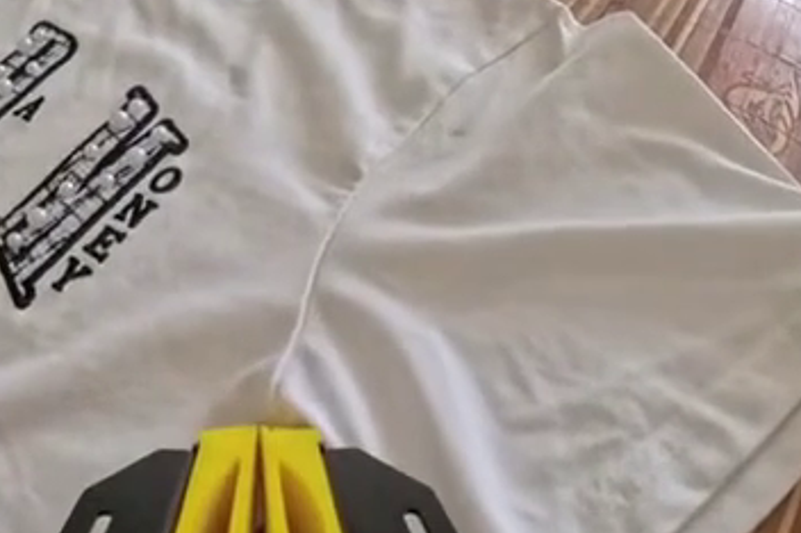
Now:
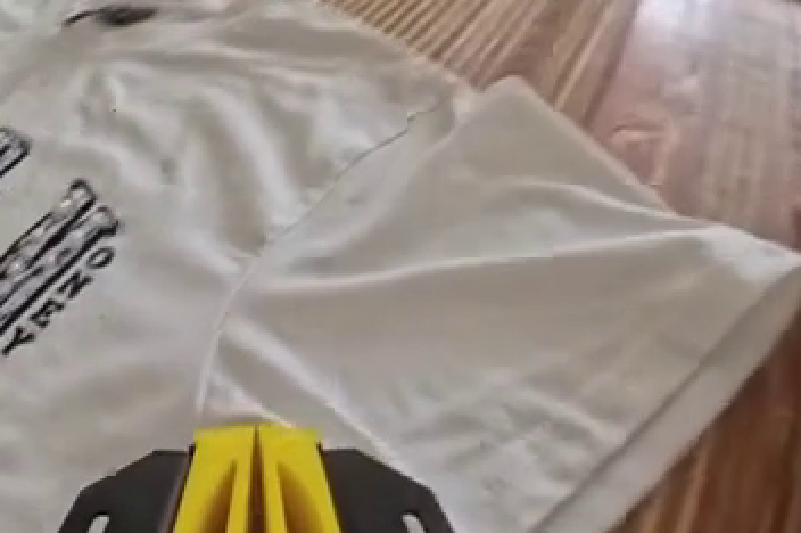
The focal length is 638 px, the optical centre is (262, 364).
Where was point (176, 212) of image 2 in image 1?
[251, 133]
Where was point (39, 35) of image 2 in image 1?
out of view
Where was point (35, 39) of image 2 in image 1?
out of view
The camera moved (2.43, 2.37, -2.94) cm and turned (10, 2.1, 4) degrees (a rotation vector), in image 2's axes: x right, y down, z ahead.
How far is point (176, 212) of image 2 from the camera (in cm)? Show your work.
Match in image 1: (251, 133)
Lens distortion: too large to triangulate
Depth by eye ≈ 31.7 cm
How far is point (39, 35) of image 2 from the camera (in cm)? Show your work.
Match in image 1: out of view, so can't triangulate
Depth by eye ≈ 45.1 cm
